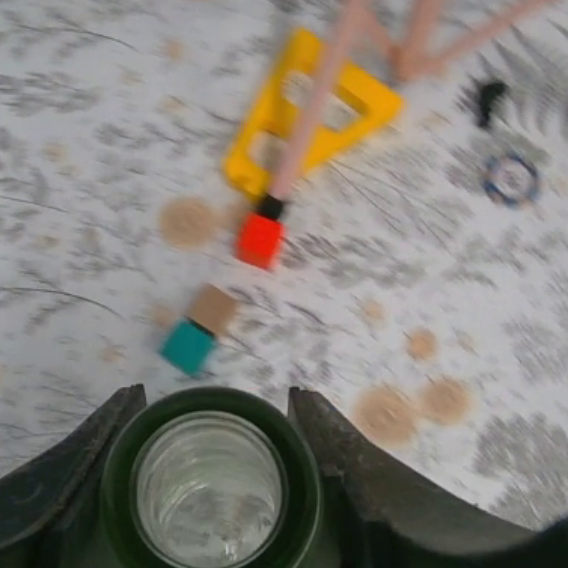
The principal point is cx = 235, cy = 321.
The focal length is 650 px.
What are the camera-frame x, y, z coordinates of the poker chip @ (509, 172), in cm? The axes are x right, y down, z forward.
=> [19.2, -10.5, 45.1]
